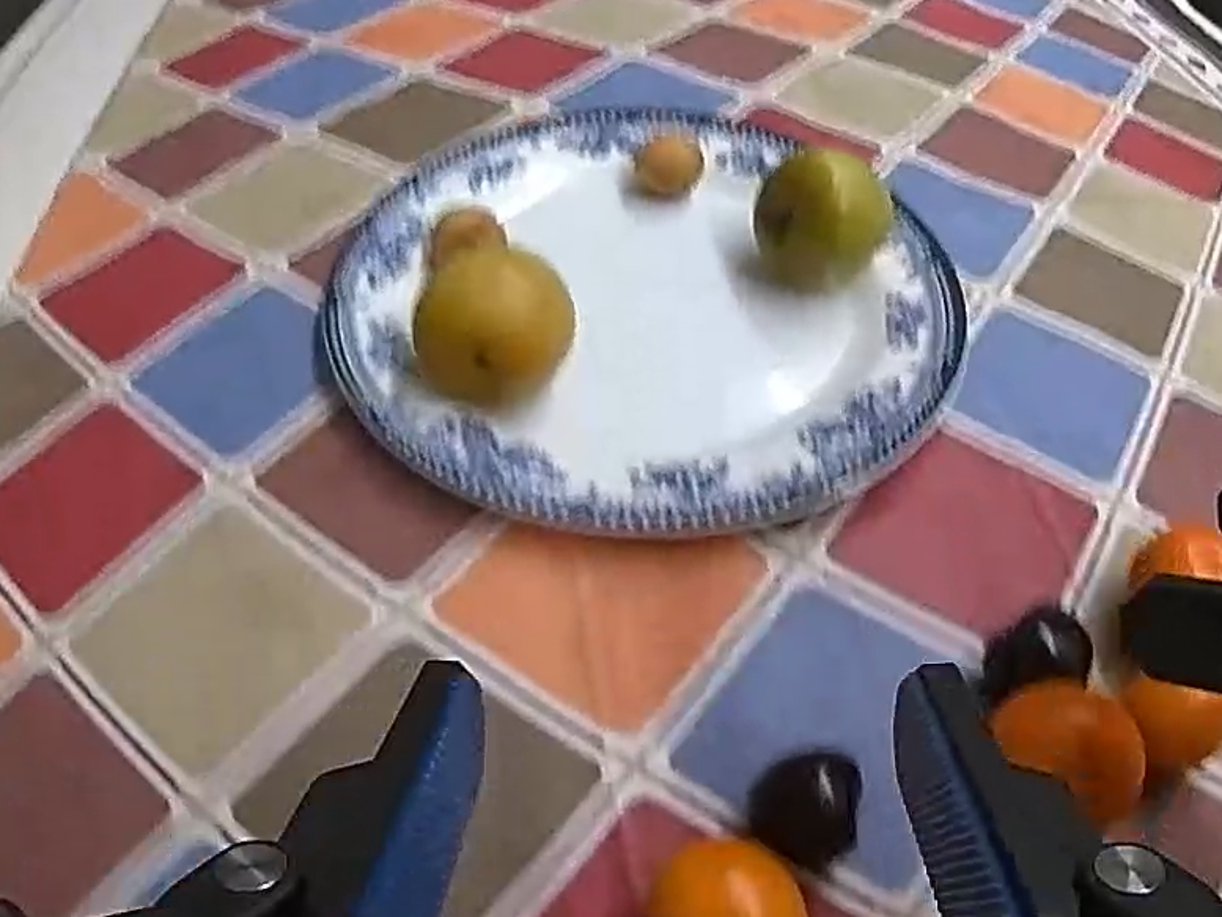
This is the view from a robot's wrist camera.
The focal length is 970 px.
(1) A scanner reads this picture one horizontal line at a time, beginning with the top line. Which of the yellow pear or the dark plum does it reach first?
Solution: the yellow pear
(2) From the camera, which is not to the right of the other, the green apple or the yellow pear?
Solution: the yellow pear
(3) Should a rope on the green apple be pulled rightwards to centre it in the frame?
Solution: no
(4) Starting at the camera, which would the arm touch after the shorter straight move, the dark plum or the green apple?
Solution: the dark plum
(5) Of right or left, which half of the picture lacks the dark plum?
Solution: left
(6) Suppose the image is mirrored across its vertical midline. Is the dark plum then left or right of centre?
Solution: left
